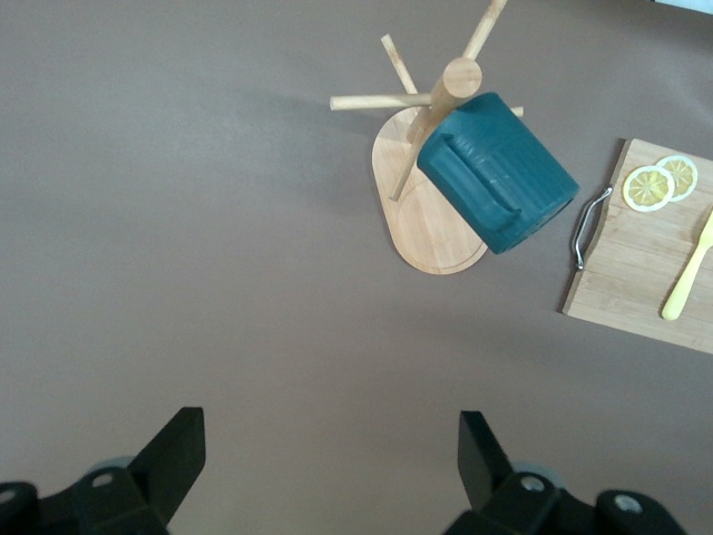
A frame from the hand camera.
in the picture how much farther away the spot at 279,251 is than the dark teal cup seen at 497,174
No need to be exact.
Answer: The spot at 279,251 sits 29 cm further back.
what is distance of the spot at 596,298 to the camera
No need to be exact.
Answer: Maybe 57 cm.
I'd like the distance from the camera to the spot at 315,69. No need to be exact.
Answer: Depth: 54 cm.
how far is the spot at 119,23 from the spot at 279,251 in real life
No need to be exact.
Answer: Somewhere around 34 cm.
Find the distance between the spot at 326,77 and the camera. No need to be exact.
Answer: That's 54 cm.
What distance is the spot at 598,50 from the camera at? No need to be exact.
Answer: That's 53 cm.
